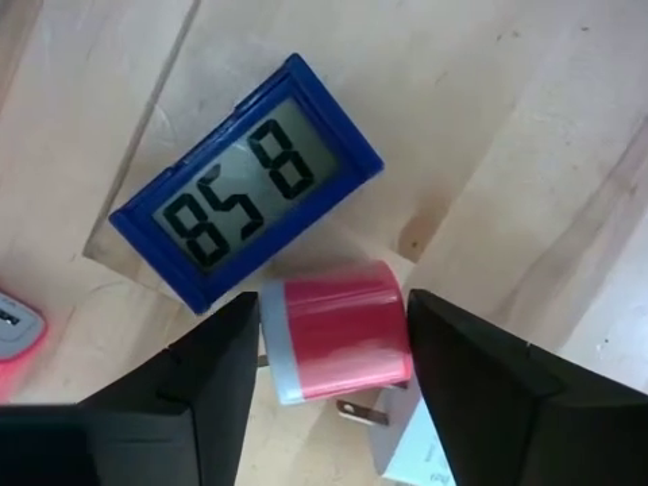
Q: When you look at this photo, can you tell me which of the two, pixel (392, 51) or pixel (494, 362), is positioned farther away from the camera that took it?
A: pixel (392, 51)
Q: distance from camera to pixel (143, 153)?
A: 4.9 inches
Q: Need depth of pixel (397, 191) from the camera.
A: 5.2 inches
Q: Checking: how far is pixel (60, 50) from my camera right now?
A: 4.5 inches
Q: I'm checking: pixel (0, 170) further than 2 inches from the camera?
A: yes
Q: How far is pixel (143, 153) to pixel (392, 51)?
A: 3.0 inches
Q: Can you tell how far pixel (201, 220) is from the camera?
A: 4.5 inches
